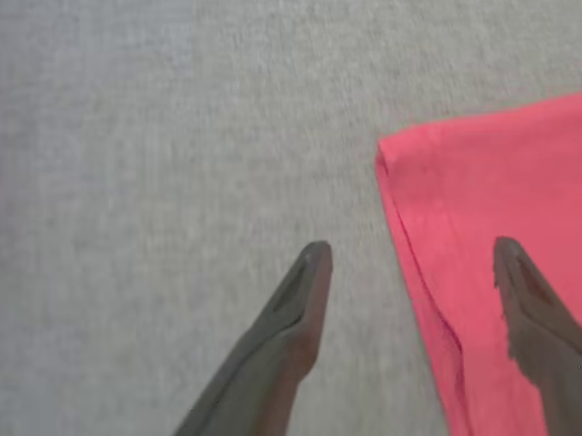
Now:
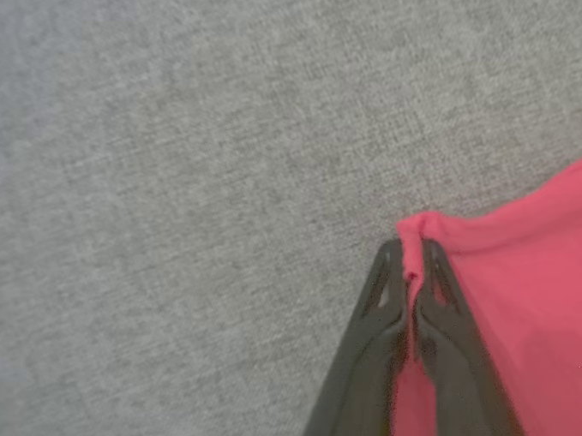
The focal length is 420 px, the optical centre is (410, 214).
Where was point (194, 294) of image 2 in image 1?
[299, 127]
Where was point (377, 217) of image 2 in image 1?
[419, 109]
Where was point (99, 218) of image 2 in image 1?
[250, 72]
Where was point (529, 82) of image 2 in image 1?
[513, 60]
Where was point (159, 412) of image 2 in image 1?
[257, 194]
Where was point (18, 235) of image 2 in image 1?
[194, 70]
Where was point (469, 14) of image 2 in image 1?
[484, 20]
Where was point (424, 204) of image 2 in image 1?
[447, 108]
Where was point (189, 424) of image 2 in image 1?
[275, 206]
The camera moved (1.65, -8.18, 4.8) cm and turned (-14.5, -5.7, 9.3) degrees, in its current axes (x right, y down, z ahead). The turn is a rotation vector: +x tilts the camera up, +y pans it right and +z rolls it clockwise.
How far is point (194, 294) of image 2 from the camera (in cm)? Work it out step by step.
In image 1: (299, 127)
Lens distortion: small
Corrected for the turn = (299, 127) rotated by (14.5, 5.7, -9.3) degrees = (313, 29)
Shift in y = 29 - 294 = -265 px
Pixels from centre = 29 - 214 = -185 px
Depth = (focal length * move down - pixels from centre * move ahead) / shift = (420 * (-8.18) - (-185) * 4.8) / (-265) = (-3435.6 - (-888)) / (-265) = -2547.6 / (-265) = 9.6 cm
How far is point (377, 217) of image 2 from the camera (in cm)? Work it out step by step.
In image 1: (419, 109)
Lens distortion: small
Corrected for the turn = (419, 109) rotated by (14.5, 5.7, -9.3) degrees = (436, -19)
Shift in y = -19 - 217 = -236 px
Pixels from centre = -19 - 214 = -233 px
Depth = (focal length * move down - pixels from centre * move ahead) / shift = (420 * (-8.18) - (-233) * 4.8) / (-236) = (-3435.6 - (-1118.4)) / (-236) = -2317.2 / (-236) = 9.8 cm
